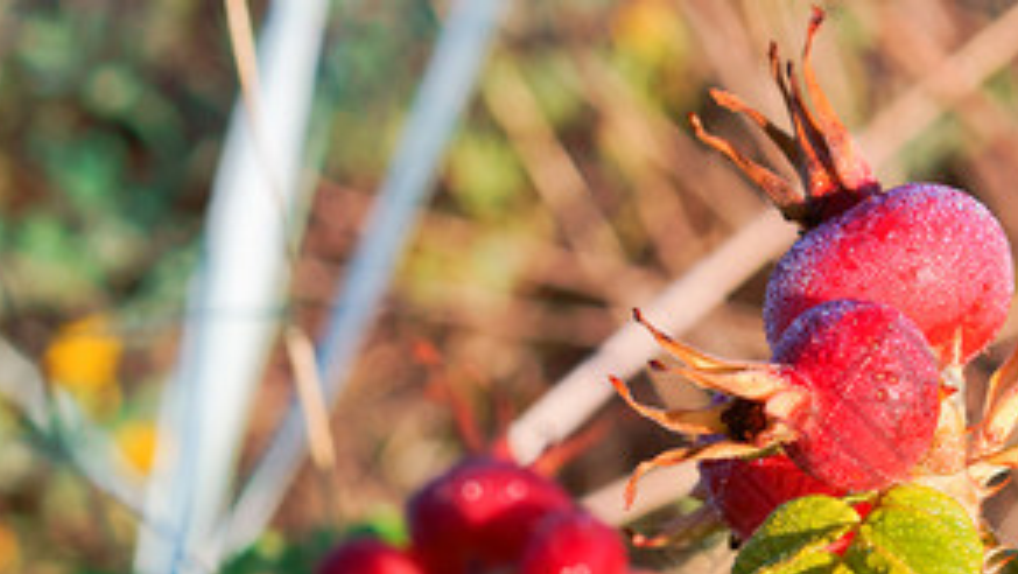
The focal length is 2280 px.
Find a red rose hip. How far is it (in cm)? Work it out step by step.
Pixel: (904, 267)
Opposite edges: (778, 267), (1012, 267)
Size in the image = 1012 − 778 = 234 px
Physical size ≈ 2.8 cm
Distance = focal length × physical size / size in the image = 2280 × 2.8 / 234 = 27.3 cm
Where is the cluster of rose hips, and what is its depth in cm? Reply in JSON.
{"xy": [484, 565], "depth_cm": 40.6}
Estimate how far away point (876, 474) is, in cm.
26.0
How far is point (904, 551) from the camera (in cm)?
25.1
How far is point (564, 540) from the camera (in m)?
0.381
